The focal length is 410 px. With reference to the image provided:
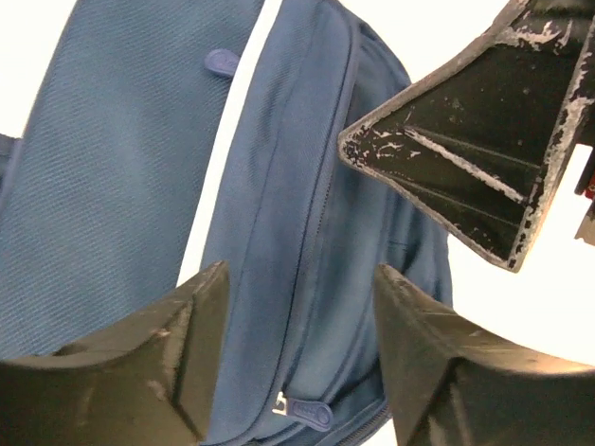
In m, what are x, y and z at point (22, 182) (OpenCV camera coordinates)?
(-0.132, -0.020, 0.195)

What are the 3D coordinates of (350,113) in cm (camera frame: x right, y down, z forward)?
(2.8, -5.9, 21.9)

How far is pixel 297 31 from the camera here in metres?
0.217

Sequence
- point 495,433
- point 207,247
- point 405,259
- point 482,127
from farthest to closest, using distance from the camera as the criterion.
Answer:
point 405,259 > point 207,247 > point 482,127 > point 495,433

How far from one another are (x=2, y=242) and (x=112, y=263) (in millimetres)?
51

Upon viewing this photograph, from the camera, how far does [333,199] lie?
0.209 m

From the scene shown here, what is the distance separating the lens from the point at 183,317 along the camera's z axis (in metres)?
0.094

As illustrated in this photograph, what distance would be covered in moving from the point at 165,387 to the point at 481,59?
113 millimetres

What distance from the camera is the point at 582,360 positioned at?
0.297 m

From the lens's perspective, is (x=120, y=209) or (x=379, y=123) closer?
(x=379, y=123)

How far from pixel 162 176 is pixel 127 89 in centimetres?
4.8

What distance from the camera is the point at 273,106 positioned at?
0.213 metres

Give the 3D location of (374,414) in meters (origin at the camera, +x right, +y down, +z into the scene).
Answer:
(0.042, 0.105, 0.224)

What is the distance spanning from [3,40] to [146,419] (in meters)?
0.223

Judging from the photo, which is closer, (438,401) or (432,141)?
(438,401)

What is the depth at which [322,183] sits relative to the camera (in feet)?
0.685

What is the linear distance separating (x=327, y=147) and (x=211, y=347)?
12.5cm

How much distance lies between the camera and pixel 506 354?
0.070 meters

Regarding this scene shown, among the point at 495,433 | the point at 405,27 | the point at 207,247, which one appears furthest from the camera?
the point at 405,27

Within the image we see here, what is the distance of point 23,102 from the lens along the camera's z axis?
20.1 cm

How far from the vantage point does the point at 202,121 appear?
0.210 metres
